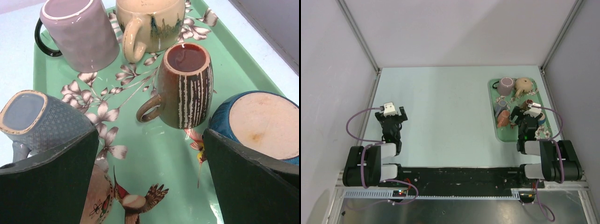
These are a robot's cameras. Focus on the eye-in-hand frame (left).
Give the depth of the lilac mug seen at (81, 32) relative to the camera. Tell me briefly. From the lens, the lilac mug seen at (81, 32) is about 23.1 centimetres away.
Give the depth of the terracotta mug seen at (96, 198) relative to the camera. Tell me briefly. From the lens, the terracotta mug seen at (96, 198) is about 15.7 centimetres away.
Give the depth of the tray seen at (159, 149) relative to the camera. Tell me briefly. From the lens, the tray seen at (159, 149) is about 21.3 centimetres away.
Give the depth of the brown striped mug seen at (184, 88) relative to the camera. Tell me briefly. From the lens, the brown striped mug seen at (184, 88) is about 16.3 centimetres away.
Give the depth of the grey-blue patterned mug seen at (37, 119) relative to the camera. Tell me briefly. From the lens, the grey-blue patterned mug seen at (37, 119) is about 15.1 centimetres away.
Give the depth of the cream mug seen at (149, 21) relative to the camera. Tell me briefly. From the lens, the cream mug seen at (149, 21) is about 23.4 centimetres away.
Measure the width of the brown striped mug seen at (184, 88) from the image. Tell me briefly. The brown striped mug seen at (184, 88) is approximately 6.3 centimetres in width.
